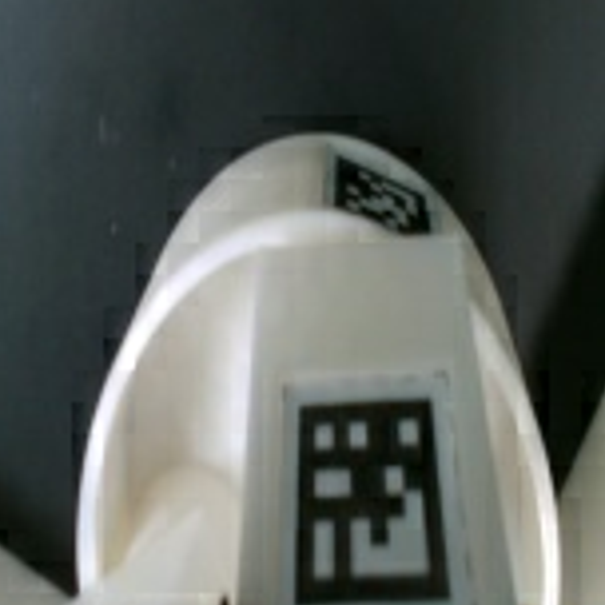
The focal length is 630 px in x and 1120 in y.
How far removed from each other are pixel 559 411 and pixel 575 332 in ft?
0.040

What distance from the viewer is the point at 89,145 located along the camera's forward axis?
0.476 ft

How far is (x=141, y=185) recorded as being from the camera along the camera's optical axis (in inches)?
5.75

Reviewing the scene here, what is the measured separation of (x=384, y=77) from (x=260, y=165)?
2.9 centimetres

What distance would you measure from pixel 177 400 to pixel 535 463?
8.0 centimetres

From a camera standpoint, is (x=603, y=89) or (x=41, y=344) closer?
(x=603, y=89)

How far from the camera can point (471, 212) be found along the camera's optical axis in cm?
14.2

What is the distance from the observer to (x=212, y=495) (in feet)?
0.491

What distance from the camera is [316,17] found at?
13.5cm

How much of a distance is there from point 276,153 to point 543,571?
72 millimetres

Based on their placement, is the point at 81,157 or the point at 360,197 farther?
the point at 81,157

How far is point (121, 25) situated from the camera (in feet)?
0.455

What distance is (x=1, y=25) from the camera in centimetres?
14.1

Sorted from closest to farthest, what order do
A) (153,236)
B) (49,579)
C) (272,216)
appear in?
(272,216), (153,236), (49,579)

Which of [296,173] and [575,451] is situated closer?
[296,173]

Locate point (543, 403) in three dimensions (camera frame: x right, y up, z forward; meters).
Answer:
(0.059, -0.014, 0.151)

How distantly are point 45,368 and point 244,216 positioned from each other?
0.071 metres

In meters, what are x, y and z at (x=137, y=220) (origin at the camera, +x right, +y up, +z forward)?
(-0.038, 0.011, 0.148)

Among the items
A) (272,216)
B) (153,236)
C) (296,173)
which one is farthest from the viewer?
(153,236)

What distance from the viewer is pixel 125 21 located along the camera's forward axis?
138 millimetres

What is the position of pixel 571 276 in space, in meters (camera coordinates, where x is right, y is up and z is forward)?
(0.062, 0.003, 0.143)

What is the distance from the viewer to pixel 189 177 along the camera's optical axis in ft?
0.476

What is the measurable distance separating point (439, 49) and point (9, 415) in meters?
0.116
